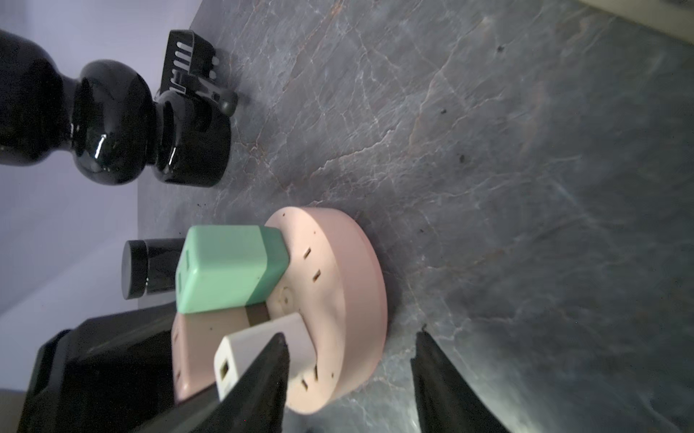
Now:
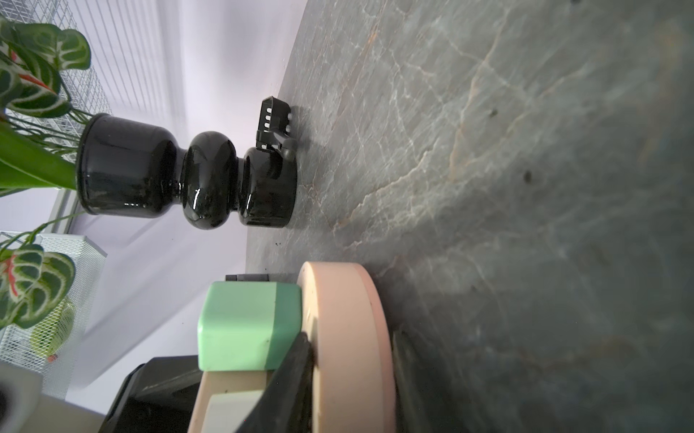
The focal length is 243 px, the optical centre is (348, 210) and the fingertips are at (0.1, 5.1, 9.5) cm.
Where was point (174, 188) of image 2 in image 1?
[63, 129]
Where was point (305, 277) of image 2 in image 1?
[288, 220]
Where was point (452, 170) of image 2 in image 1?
[410, 148]
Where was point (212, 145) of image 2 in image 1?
[118, 81]
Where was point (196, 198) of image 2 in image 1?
[101, 145]
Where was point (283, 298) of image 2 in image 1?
[269, 239]
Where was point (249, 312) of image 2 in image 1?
[239, 253]
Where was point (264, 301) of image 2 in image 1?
[252, 242]
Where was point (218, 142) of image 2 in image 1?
[125, 78]
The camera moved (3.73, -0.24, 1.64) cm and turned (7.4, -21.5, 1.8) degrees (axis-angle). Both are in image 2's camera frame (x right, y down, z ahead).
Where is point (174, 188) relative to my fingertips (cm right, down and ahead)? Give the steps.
In image 1: (63, 129)
Lens distortion: small
Corrected for the turn = (63, 129) rotated by (-7.4, 21.5, -1.8) degrees = (221, 184)
Parallax in x = 221 − 174 = 47 px
Pixels from centre = 221 − 348 = -127 px
Depth = (focal length × move right − pixels from centre × move ahead) ÷ parallax = (243 × 3.73 − (-127) × 1.64) ÷ 47 = (906.39 − (-208.28)) ÷ 47 = 1114.67 ÷ 47 = 23.7 cm
Right of the camera = (x − centre x) × depth ÷ focal length = (174 − 348) × 23.7 ÷ 243 = -17.0 cm
Down from the camera = (y − centre y) × depth ÷ focal length = (188 − 210) × 23.7 ÷ 243 = -2.1 cm
From the fingertips = (right, down, depth) − fingertips = (-17.0, -2.1, 23.7) − (0.1, 5.1, 9.5) = (-17.1, -7.2, 14.2) cm
Is that point where the fingertips would close? no
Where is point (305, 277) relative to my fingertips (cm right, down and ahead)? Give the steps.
In image 1: (288, 220)
Lens distortion: small
Corrected for the turn = (288, 220) rotated by (-7.4, 21.5, -1.8) degrees = (381, 252)
Parallax in x = 381 − 305 = 76 px
Pixels from centre = 381 − 348 = 33 px
Depth = (focal length × move right − pixels from centre × move ahead) ÷ parallax = (243 × 3.73 − 33 × 1.64) ÷ 76 = (906.39 − 54.12) ÷ 76 = 852.27 ÷ 76 = 11.2 cm
Right of the camera ≈ -2.0 cm
Down from the camera ≈ 2.9 cm
From the fingertips = (right, down, depth) − fingertips = (-2.0, 2.9, 11.2) − (0.1, 5.1, 9.5) = (-2.1, -2.2, 1.7) cm
Is that point where the fingertips would close? no
